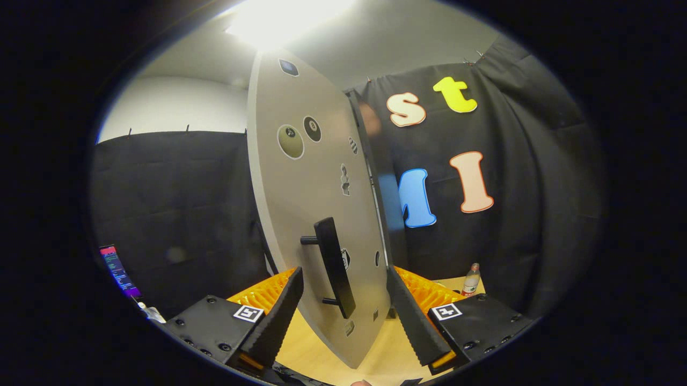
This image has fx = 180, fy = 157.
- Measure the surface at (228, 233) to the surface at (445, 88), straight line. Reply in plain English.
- A straight line from the surface at (228, 233) to the surface at (445, 88) would be 167.8 cm long.
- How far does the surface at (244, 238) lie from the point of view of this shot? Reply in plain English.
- The surface at (244, 238) appears at a camera distance of 109.2 cm.
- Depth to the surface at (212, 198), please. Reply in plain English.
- The camera is separated from the surface at (212, 198) by 97.5 cm.
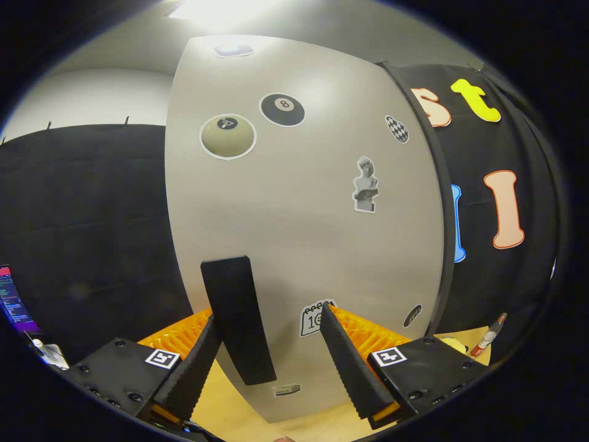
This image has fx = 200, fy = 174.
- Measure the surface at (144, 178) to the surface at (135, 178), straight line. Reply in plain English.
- A straight line from the surface at (144, 178) to the surface at (135, 178) would be 5.8 cm long.
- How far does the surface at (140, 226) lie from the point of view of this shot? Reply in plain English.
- The surface at (140, 226) appears at a camera distance of 80.9 cm.
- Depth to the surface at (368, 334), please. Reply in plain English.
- The camera is separated from the surface at (368, 334) by 9.6 cm.
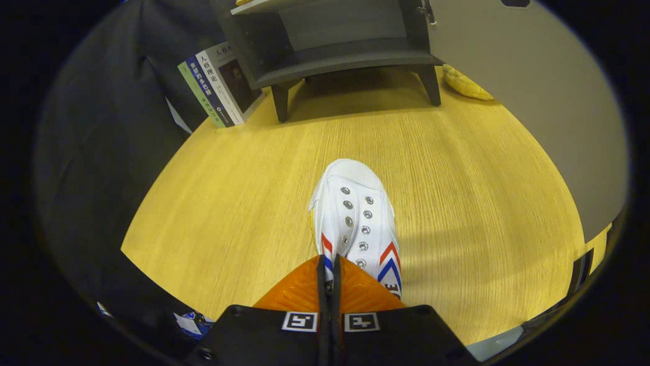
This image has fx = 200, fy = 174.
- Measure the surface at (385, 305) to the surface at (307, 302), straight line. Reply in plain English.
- A straight line from the surface at (385, 305) to the surface at (307, 302) would be 3.8 cm long.
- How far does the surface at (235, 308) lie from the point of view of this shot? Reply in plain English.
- The surface at (235, 308) appears at a camera distance of 6.6 cm.
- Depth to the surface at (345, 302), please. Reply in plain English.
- The camera is separated from the surface at (345, 302) by 8.4 cm.
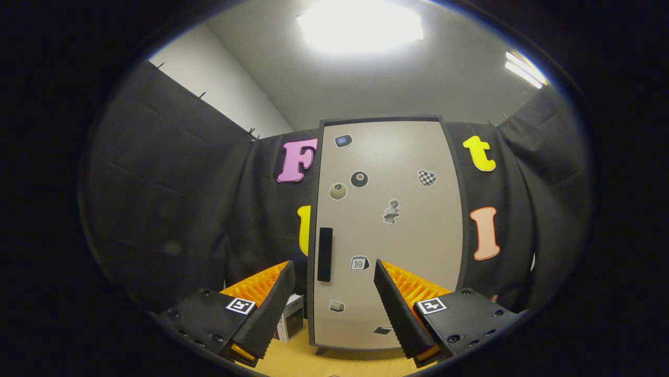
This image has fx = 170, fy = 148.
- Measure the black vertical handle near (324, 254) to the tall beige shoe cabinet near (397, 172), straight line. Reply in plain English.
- A straight line from the black vertical handle near (324, 254) to the tall beige shoe cabinet near (397, 172) would be 27.7 cm long.
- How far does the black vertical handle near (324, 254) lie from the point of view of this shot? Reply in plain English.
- The black vertical handle near (324, 254) appears at a camera distance of 36.4 cm.
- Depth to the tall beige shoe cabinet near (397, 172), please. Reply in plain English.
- The camera is separated from the tall beige shoe cabinet near (397, 172) by 39.3 cm.
